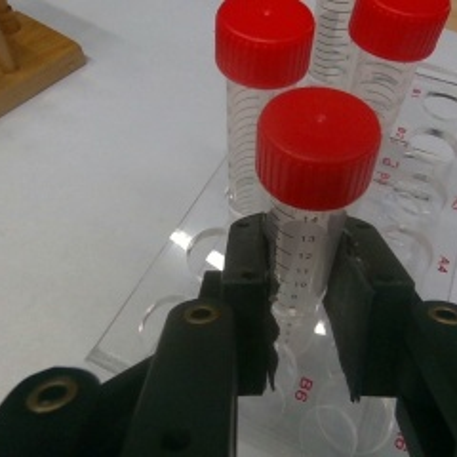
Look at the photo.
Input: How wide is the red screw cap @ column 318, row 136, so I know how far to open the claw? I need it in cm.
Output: roughly 1.5 cm
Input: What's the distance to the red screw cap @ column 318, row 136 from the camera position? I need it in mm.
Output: roughly 53 mm
